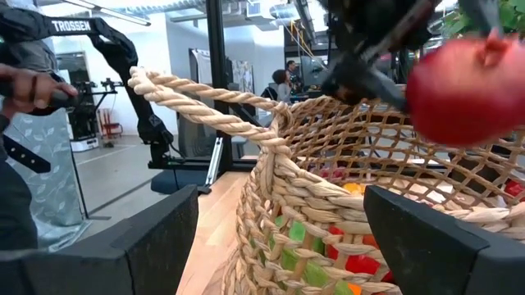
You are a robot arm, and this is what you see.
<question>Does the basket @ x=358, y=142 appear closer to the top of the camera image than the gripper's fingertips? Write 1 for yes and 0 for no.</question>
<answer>1</answer>
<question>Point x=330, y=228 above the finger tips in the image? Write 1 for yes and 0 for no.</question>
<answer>0</answer>
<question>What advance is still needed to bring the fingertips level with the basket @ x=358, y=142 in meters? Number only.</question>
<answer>0.289</answer>
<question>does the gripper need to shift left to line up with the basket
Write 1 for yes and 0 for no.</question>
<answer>0</answer>
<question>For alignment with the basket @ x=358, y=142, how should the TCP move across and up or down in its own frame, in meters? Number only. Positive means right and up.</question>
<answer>[0.138, -0.077]</answer>
